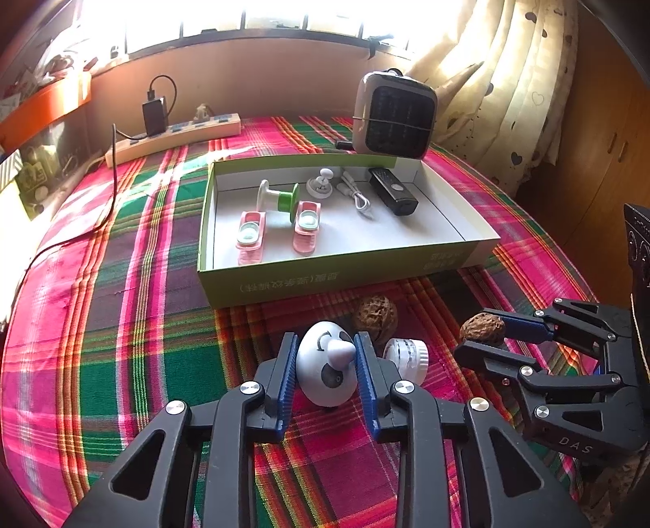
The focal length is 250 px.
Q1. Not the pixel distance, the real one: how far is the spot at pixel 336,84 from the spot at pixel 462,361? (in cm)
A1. 61.5 centimetres

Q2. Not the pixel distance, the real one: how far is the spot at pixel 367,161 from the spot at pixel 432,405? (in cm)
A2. 25.1 centimetres

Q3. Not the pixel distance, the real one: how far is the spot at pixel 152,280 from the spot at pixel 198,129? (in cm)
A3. 30.7 centimetres

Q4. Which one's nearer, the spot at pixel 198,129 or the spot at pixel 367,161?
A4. The spot at pixel 367,161

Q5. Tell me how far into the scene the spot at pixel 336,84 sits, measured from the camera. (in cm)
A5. 47.1 centimetres

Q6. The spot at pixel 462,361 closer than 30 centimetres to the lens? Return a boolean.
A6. True

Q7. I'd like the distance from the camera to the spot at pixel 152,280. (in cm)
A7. 15.4 centimetres

